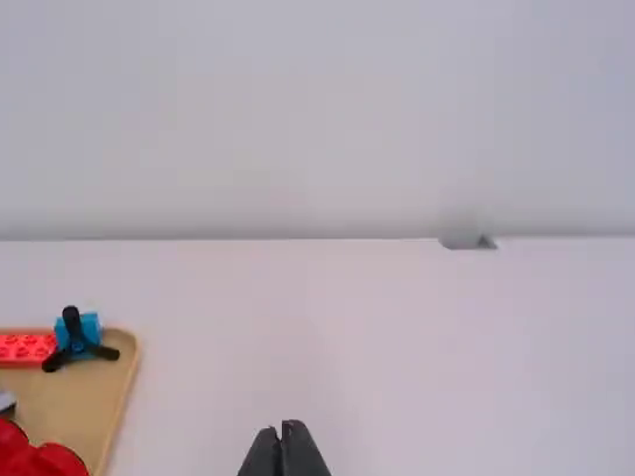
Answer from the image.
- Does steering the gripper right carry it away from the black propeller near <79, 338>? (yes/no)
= Yes.
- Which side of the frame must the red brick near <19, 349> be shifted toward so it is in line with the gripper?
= right
